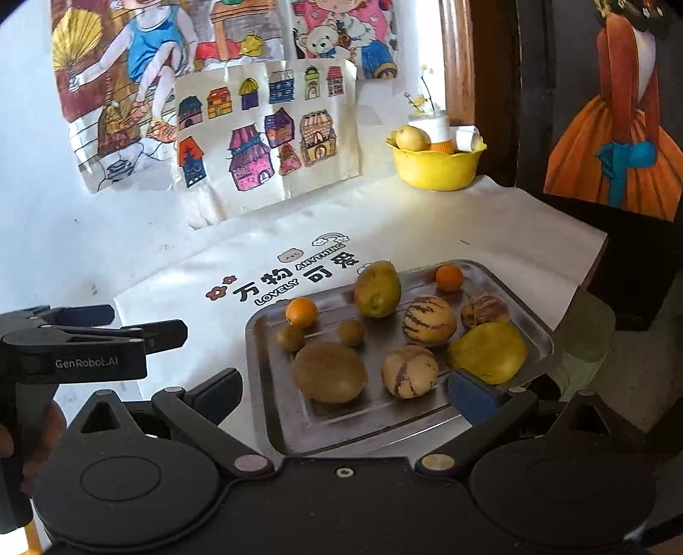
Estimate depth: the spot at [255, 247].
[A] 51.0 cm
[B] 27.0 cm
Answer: [A]
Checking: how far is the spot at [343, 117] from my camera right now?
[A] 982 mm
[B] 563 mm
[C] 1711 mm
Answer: [B]
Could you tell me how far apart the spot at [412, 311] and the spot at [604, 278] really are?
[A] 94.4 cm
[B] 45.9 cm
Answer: [A]
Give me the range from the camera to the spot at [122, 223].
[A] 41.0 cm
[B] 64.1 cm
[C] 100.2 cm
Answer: [A]
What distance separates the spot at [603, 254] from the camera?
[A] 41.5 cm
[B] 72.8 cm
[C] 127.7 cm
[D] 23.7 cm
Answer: [A]
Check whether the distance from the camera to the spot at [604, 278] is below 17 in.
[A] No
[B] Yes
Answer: [A]
